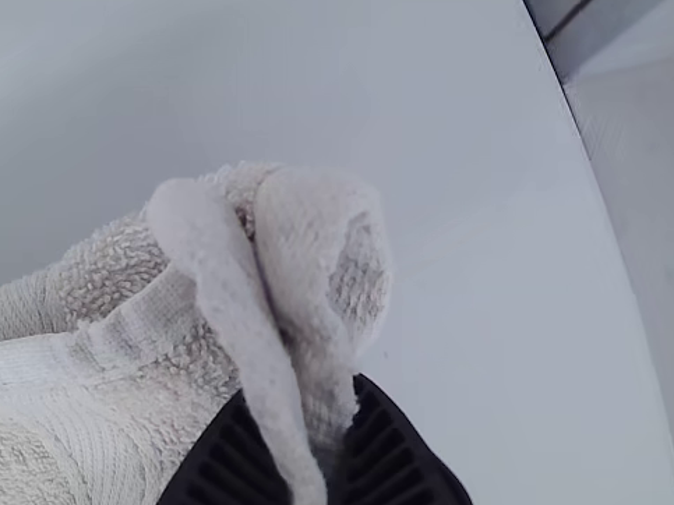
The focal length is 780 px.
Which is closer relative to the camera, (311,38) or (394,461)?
(394,461)

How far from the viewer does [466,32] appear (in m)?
0.190

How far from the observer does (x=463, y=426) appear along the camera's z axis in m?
0.194

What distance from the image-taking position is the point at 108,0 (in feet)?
0.617

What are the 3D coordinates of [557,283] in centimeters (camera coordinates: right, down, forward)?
(5.7, 0.8, 19.4)

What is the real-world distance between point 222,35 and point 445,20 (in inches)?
2.27

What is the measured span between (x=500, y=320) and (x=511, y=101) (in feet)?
0.186

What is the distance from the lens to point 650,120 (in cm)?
51.0

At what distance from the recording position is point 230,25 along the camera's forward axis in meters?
0.188

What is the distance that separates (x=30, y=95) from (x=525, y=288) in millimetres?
140

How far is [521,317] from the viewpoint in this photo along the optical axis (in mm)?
194

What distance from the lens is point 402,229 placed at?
0.188 m

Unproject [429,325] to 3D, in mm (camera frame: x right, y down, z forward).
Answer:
(23, 18, 191)

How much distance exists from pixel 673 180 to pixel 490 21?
1.242 ft

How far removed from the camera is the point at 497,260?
192mm

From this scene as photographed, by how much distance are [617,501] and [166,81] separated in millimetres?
170

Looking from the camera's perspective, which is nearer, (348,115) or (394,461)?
(394,461)

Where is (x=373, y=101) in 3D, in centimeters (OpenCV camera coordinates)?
(0.9, -3.8, 18.8)

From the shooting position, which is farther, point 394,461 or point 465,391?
point 465,391

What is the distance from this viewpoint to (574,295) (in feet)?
0.637

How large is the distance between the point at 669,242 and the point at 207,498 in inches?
18.73
